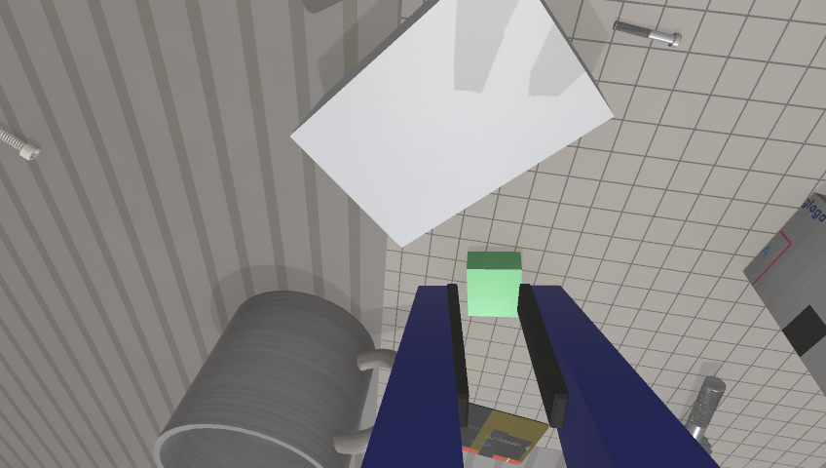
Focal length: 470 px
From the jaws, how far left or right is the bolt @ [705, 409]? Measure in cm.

right: 13.7

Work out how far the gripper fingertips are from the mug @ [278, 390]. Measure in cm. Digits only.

14.8

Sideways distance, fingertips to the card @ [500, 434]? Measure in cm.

right: 3.9

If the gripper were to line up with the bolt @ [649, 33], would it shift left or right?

right

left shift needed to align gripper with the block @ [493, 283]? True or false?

False

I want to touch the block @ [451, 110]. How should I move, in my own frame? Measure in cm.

left: 0.5, then up: 2.4, then forward: 6.6

